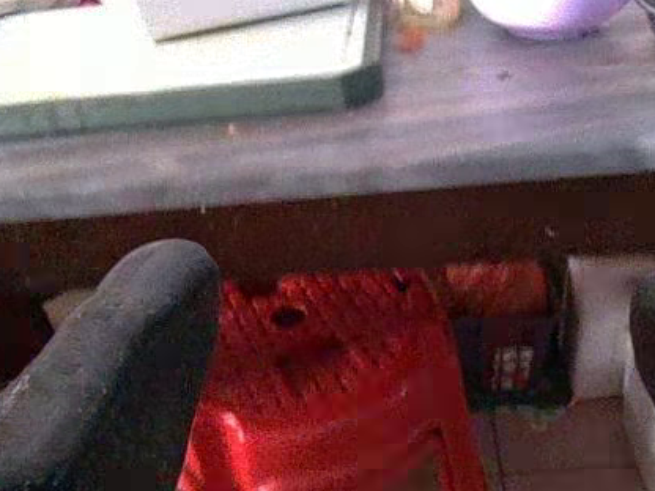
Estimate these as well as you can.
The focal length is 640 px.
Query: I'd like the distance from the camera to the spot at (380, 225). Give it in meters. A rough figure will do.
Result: 0.33 meters.
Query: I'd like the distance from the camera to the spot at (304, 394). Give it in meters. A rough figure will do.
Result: 0.57 meters.
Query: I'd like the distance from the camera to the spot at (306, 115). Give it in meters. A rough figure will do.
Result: 0.37 meters.
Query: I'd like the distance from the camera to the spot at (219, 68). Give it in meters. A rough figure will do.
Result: 0.41 meters.
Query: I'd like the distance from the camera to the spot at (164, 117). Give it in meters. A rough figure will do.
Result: 0.38 meters.
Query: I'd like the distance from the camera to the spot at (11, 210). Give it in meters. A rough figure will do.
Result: 0.35 meters.
